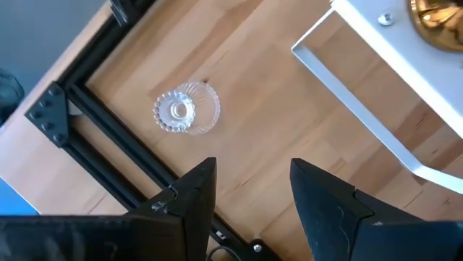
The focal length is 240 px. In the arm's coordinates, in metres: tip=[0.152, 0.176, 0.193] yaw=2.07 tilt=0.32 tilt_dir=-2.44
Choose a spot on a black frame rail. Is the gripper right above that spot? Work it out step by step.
Black frame rail: pixel (47, 114)
Where the gripper would land: (251, 141)
Error right in the picture ≈ -0.257 m
Error up in the picture ≈ 0.036 m
Picture right, in the arm's axes = (cos(yaw), sin(yaw)) = (cos(2.07), sin(2.07)) = (-0.479, 0.878)
Picture up, in the arm's axes = (-sin(yaw), cos(yaw)) = (-0.878, -0.479)
Move = error right × picture right + error up × picture up = -0.257 × (-0.479, 0.878) + 0.036 × (-0.878, -0.479) = (0.091, -0.243) m
New position = tip + move = (0.152, 0.176) + (0.091, -0.243) = (0.243, -0.067) m
Length of the move = √(0.091² + (-0.243)²) = 0.259 m
Lined up (within 0.02 m)? 0.259 ≥ 0.02, so no
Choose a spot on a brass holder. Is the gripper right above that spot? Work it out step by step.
Brass holder: pixel (436, 14)
Where the gripper would land: (251, 141)
Error right in the picture ≈ 0.103 m
Error up in the picture ≈ 0.084 m
Picture right, in the arm's axes = (cos(yaw), sin(yaw)) = (cos(2.07), sin(2.07)) = (-0.479, 0.878)
Picture up, in the arm's axes = (-sin(yaw), cos(yaw)) = (-0.878, -0.479)
Move = error right × picture right + error up × picture up = 0.103 × (-0.479, 0.878) + 0.084 × (-0.878, -0.479) = (-0.123, 0.050) m
New position = tip + move = (0.152, 0.176) + (-0.123, 0.050) = (0.029, 0.226) m
Length of the move = √((-0.123)² + 0.050²) = 0.133 m
Lined up (within 0.02 m)? 0.133 ≥ 0.02, so no
